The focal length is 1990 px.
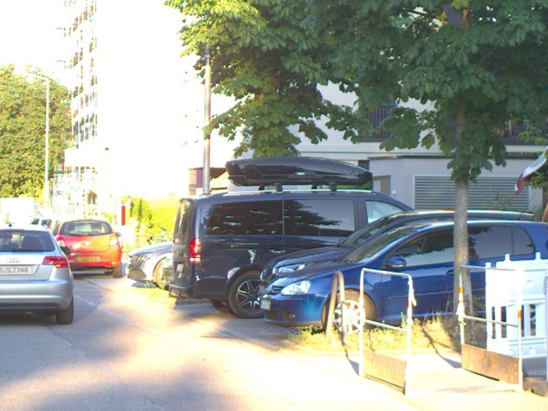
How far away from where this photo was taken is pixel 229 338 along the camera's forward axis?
25285 millimetres

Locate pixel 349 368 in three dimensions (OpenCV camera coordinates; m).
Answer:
(0.80, 1.70, 20.88)

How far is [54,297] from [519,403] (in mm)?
10847

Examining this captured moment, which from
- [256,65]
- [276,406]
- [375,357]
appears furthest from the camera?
[256,65]

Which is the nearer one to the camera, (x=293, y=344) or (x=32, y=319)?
(x=293, y=344)

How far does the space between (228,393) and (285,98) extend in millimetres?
17962

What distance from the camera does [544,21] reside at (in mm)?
22142

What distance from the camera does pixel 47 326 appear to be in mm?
26606

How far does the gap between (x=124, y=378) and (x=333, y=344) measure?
4.71 meters

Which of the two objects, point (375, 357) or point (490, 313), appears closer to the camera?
point (375, 357)

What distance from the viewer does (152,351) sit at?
22749 mm

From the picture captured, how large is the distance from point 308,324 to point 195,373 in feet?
17.0

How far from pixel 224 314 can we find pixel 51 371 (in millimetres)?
11009

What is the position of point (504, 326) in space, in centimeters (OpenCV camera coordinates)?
(275, 144, 2383)

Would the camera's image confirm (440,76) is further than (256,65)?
No

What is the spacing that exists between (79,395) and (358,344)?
644 cm

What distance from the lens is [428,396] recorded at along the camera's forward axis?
1783cm

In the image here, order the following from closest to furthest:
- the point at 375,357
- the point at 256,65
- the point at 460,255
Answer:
the point at 375,357 < the point at 460,255 < the point at 256,65

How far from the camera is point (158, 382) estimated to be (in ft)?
61.2

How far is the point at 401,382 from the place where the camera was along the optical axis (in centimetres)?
1872

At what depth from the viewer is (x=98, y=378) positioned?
62.1 feet

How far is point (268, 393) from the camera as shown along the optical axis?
58.9 ft

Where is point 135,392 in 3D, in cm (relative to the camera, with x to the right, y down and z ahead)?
(-124, 166, 1774)
